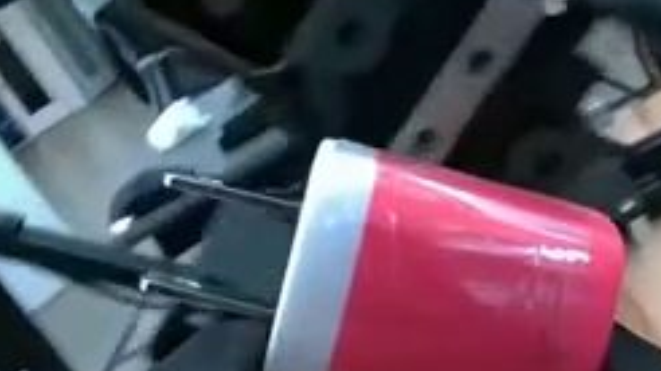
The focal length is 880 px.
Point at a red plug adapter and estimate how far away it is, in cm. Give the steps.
Pixel: (452, 326)
Edge pixels: (285, 267), (608, 348)
Size in pixels = √((608 - 285)² + (348 - 267)²) = 333 px
Physical size ≈ 3.4 cm
Distance from the camera = focal length × physical size / size in pixels = 880 × 3.4 / 333 = 9.0 cm
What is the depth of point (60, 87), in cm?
491.1
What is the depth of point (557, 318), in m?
0.09
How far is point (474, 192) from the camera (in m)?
0.10
